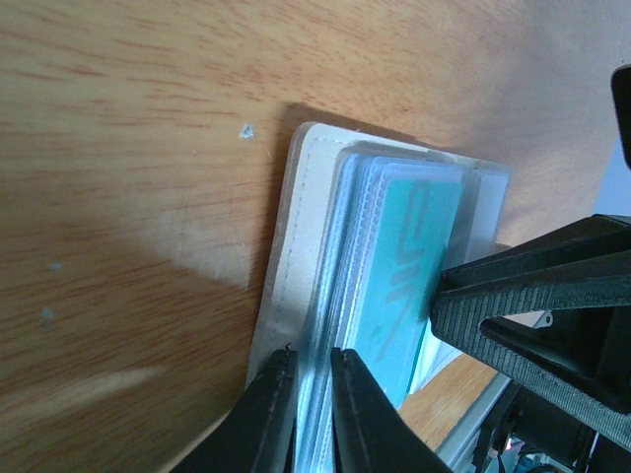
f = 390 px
Prompt: Range to the spot at <528, 288>?
Response: approx. 11.9 cm

Prompt: how far away is the pale translucent sleeve located at <341, 236> from the camera in this shot
Response: approx. 9.0 cm

Prompt: How far away from the viewer does the spot at <352, 369> sit?
Response: approx. 8.0 cm

